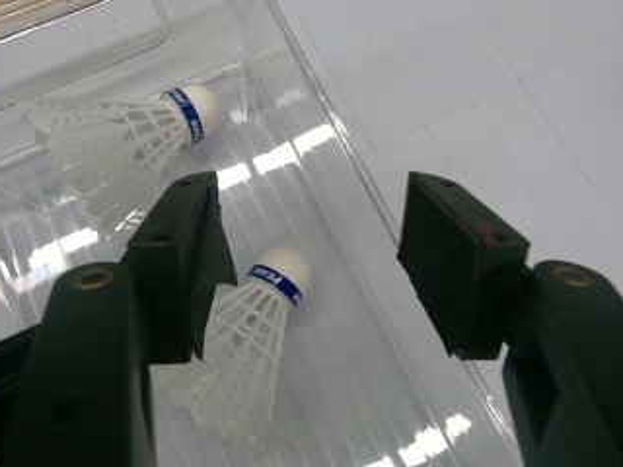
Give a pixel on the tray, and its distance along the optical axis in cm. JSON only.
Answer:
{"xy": [347, 146], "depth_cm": 21.7}

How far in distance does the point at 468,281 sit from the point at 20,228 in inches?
8.08

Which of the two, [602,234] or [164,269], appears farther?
[602,234]

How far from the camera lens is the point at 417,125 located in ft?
0.728

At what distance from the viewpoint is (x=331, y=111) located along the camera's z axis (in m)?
0.220

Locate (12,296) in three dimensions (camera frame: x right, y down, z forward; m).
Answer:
(-0.140, 0.030, 0.191)

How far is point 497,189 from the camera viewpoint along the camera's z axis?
217 mm

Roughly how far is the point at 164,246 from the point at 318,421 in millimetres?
142

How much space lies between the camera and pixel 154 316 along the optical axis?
80mm

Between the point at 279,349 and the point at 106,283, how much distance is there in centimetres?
10.0

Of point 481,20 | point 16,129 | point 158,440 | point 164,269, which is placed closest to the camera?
point 164,269

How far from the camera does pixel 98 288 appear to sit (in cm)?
7.2

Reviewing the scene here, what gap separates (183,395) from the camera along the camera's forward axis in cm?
12.9

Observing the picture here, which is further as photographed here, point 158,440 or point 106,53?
point 106,53

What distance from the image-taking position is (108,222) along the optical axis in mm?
168

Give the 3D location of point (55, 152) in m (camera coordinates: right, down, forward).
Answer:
(-0.088, -0.028, 0.140)

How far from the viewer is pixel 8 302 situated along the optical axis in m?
0.190
